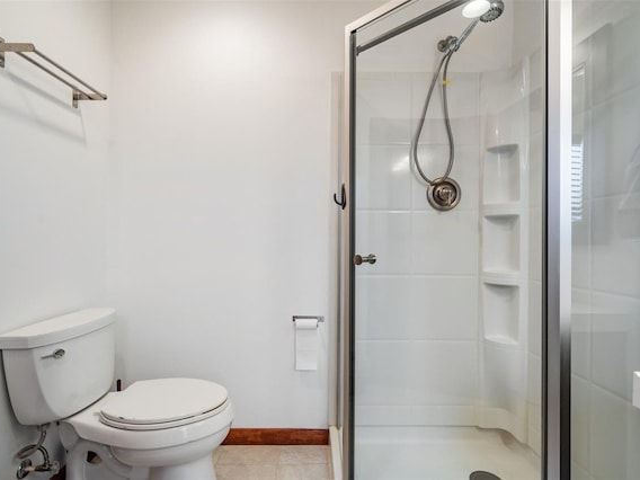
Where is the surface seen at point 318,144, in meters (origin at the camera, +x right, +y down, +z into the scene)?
(-0.01, -0.48, 1.75)

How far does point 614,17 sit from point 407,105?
2.36 ft

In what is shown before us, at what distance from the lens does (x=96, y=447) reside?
129 centimetres

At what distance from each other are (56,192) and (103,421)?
0.91m

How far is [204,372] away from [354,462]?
0.84 metres

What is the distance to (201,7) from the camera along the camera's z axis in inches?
68.3

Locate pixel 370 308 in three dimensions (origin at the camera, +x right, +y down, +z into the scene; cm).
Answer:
(22, 29, 150)

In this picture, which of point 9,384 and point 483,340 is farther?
point 483,340

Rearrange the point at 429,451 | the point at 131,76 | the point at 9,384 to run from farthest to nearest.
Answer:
the point at 131,76, the point at 429,451, the point at 9,384

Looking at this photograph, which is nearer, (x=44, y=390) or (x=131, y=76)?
(x=44, y=390)

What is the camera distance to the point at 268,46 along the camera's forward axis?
1740 mm

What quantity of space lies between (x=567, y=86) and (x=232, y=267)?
1.47 meters

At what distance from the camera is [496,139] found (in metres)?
1.41

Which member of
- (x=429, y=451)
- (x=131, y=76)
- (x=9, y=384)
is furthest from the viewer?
(x=131, y=76)

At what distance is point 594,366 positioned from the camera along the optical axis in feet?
3.01

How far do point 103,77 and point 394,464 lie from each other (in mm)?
2204

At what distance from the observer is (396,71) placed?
1496 millimetres

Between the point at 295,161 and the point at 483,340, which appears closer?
the point at 483,340

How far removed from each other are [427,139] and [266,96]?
82 centimetres

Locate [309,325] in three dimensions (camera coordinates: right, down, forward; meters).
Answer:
(-0.05, 0.42, 1.69)

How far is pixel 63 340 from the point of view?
121cm

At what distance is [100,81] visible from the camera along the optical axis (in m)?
1.66

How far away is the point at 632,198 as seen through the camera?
2.98 ft
